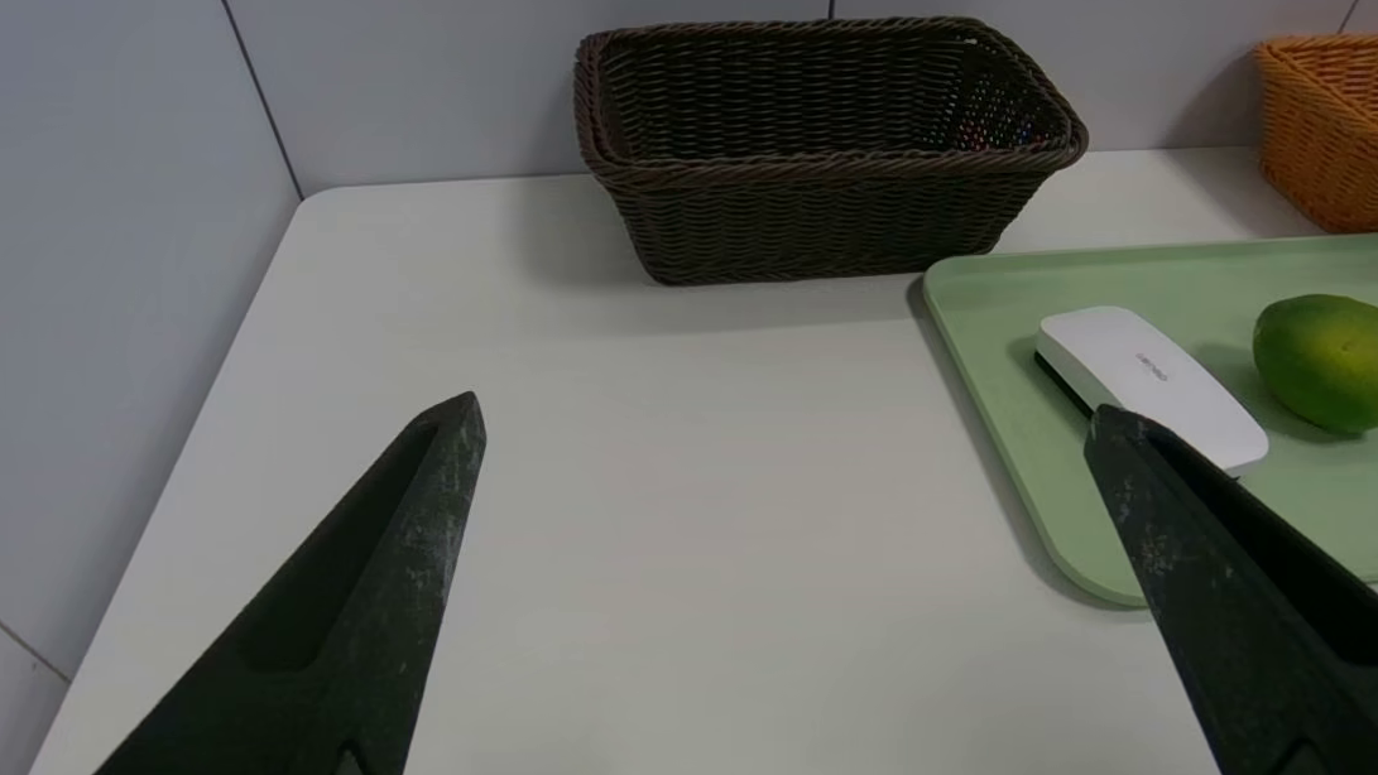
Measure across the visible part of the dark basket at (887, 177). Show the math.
Physical size ≈ 28.8 cm
Edges: (584, 158), (1086, 137)
Apparent size = √((1086 - 584)² + (158 - 137)²) = 502 px
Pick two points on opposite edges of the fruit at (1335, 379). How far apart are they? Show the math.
Physical size ≈ 6.5 cm
Edges: (1323, 427), (1357, 301)
Apparent size = √((1357 - 1323)² + (427 - 301)²) = 131 px
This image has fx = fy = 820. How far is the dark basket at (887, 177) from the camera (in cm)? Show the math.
Depth = focal length · physical size / apparent size = 820 · 28.8 / 502 = 47.0 cm
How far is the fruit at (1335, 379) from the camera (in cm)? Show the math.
Depth = focal length · physical size / apparent size = 820 · 6.5 / 131 = 40.7 cm
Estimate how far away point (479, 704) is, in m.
0.33
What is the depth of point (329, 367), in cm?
47.3
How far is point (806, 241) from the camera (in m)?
0.51
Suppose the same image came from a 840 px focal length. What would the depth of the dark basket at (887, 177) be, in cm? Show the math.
Depth = focal length · physical size / apparent size = 840 · 28.8 / 502 = 48.2 cm
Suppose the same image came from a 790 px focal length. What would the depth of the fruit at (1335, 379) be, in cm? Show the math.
Depth = focal length · physical size / apparent size = 790 · 6.5 / 131 = 39.2 cm
